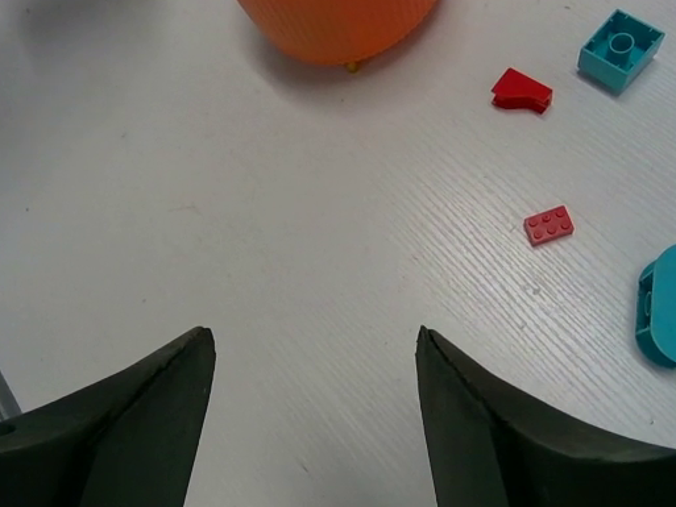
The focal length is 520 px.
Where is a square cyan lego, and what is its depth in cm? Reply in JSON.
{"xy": [623, 45], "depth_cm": 30.3}
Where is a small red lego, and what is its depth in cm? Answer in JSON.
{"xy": [548, 225], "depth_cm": 30.3}
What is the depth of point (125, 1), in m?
0.458
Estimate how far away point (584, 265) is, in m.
0.300
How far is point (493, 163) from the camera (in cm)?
32.8
